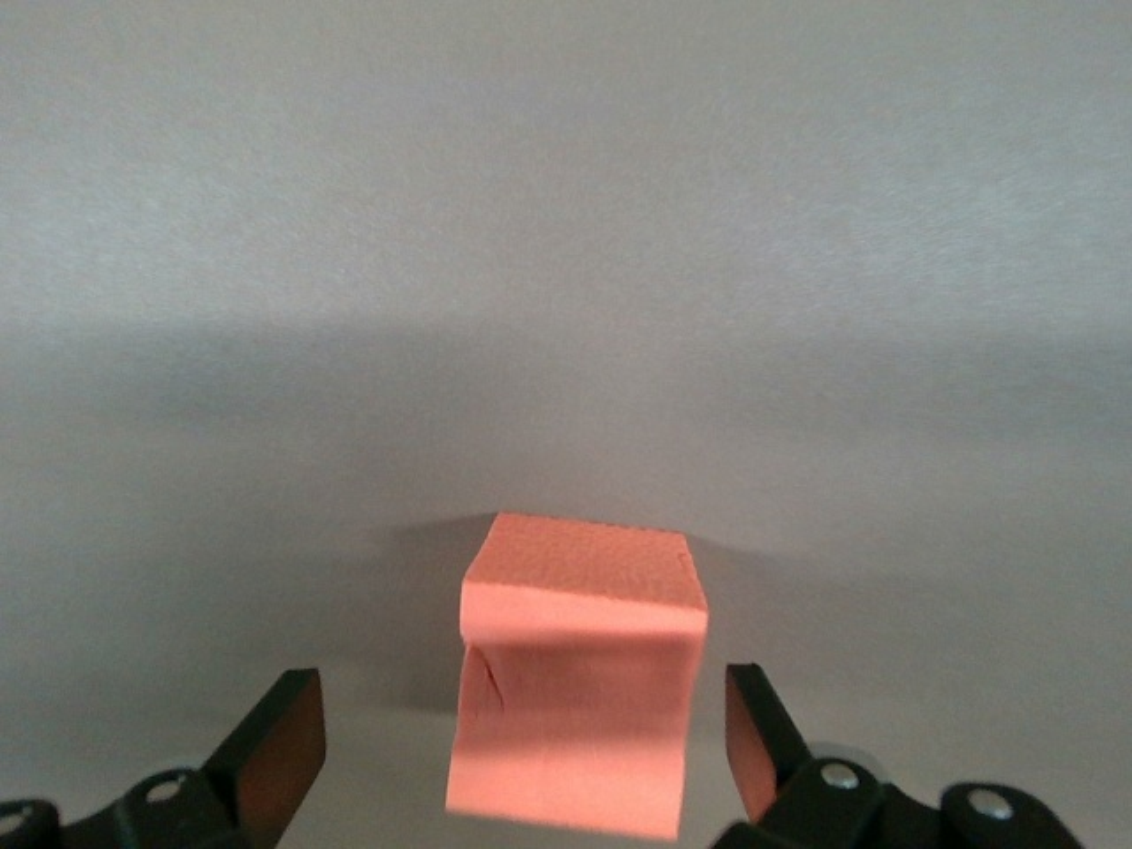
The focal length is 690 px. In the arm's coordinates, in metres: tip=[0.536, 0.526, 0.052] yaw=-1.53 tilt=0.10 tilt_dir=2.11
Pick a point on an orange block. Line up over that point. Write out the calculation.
Orange block: pixel (584, 614)
Spot straight below the gripper: (525, 676)
Offset right in the image ≈ 0.015 m
Offset up in the image ≈ 0.020 m
Image right, in the arm's axes = (cos(yaw), sin(yaw)) = (cos(-1.53), sin(-1.53)) = (0.041, -0.999)
Image up, in the arm's axes = (-sin(yaw), cos(yaw)) = (0.999, 0.041)
Move = offset right · image right + offset up · image up = 0.015 · (0.041, -0.999) + 0.020 · (0.999, 0.041) = (0.021, -0.014) m
New position = tip + move = (0.536, 0.526) + (0.021, -0.014) = (0.557, 0.512) m
Length of the move = √(0.021² + (-0.014)²) = 0.025 m
Lined up before moving (within 0.02 m)? 0.025 ≥ 0.02, so no
